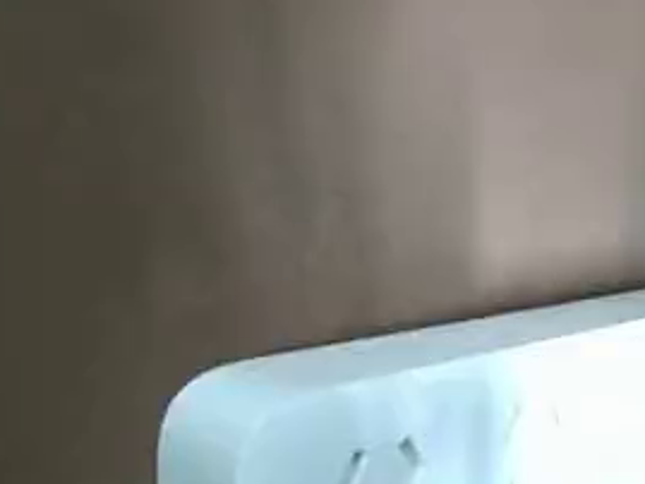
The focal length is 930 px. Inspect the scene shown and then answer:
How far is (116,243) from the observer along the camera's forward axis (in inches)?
6.28

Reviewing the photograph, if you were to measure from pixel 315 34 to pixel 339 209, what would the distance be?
3.4 cm

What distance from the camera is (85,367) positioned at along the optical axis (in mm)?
158

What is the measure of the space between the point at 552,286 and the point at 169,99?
0.370 feet

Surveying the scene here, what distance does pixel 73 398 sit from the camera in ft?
0.514

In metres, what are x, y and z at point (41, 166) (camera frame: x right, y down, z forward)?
(-0.043, -0.012, 0.151)

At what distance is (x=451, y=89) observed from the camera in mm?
204

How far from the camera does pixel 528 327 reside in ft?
0.674

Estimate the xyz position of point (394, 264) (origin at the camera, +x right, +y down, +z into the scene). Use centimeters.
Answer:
(1.6, 0.5, 19.7)

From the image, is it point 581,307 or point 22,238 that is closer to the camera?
point 22,238

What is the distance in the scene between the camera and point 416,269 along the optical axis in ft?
0.660

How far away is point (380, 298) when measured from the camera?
0.195 metres

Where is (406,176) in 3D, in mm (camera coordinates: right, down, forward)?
(18, -14, 198)

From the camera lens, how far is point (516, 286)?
221 millimetres

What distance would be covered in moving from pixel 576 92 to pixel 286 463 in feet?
0.422

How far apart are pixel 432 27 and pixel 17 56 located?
3.48 inches

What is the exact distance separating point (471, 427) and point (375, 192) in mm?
52

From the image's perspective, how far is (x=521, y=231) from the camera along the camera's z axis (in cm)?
22.1

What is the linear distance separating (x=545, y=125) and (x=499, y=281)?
41 millimetres
